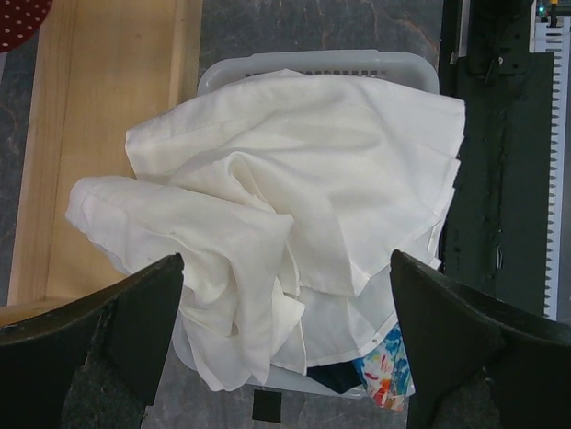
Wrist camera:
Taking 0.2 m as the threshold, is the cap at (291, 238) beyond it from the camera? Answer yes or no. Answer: I don't see any cap in this image.
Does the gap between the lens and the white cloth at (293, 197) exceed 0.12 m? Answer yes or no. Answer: yes
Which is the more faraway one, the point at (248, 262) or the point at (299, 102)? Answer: Looks like the point at (299, 102).
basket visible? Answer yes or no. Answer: yes
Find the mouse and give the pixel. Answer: No mouse in view, so I can't say.
